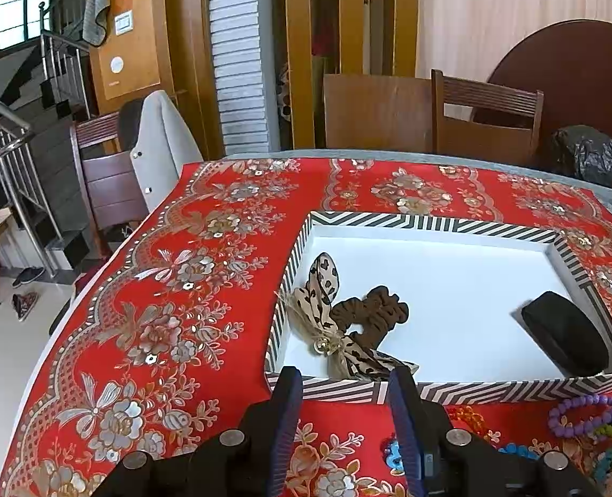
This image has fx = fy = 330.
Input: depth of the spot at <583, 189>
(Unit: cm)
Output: 52.4 cm.
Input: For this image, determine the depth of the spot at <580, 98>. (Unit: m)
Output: 0.809 m.
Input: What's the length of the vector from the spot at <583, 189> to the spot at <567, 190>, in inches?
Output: 2.2 in.
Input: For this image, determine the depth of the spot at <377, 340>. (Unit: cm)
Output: 26.8 cm.
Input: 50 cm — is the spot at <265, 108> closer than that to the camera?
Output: No.
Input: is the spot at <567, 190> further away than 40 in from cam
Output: No.
